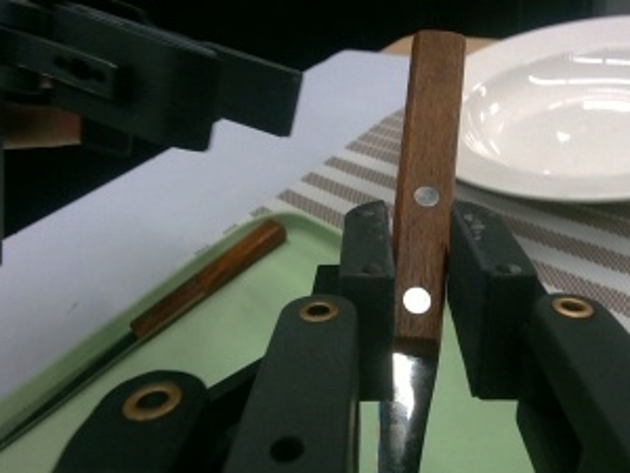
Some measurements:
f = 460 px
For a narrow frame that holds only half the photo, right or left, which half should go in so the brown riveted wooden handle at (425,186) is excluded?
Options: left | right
left
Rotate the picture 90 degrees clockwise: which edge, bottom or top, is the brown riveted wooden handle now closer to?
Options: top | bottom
bottom
